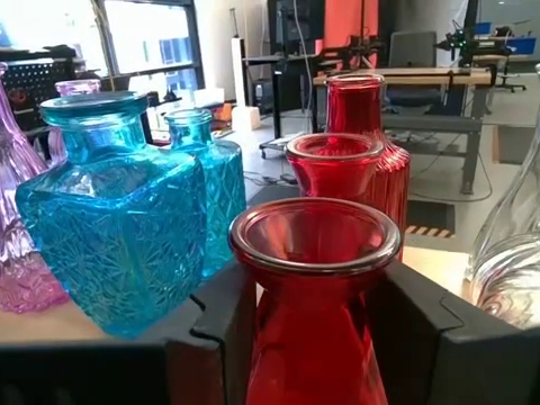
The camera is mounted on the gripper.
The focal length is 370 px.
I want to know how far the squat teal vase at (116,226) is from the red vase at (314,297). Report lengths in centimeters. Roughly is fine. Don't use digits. Eleven centimetres
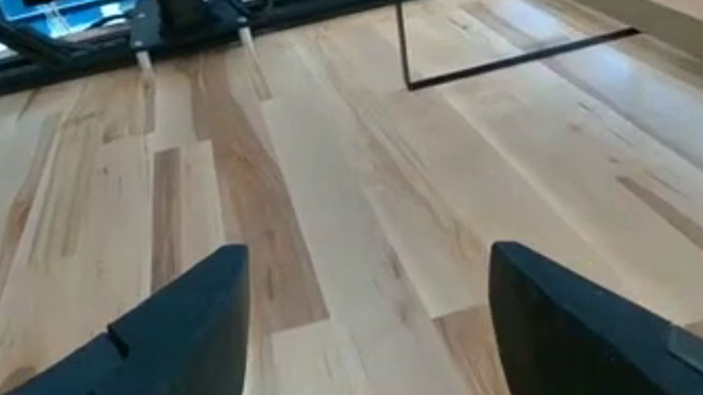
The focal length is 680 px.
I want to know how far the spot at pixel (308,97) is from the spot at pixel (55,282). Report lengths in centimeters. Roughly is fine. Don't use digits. Twenty-five centimetres
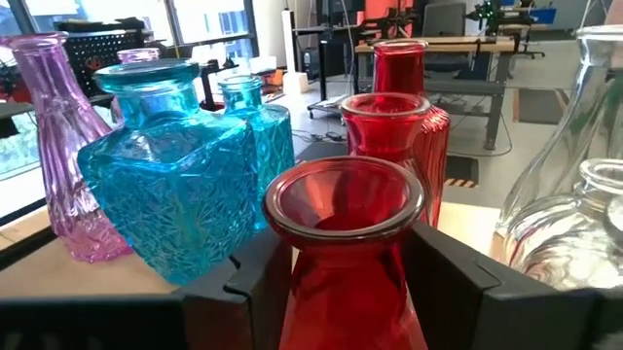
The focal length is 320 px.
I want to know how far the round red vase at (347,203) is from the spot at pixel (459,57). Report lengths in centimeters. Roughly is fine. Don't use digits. Three hundred thirty-three centimetres
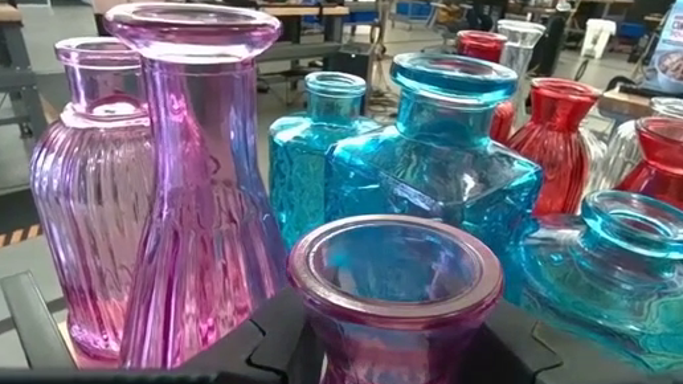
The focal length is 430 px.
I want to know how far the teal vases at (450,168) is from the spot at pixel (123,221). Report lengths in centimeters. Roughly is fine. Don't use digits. Twelve centimetres
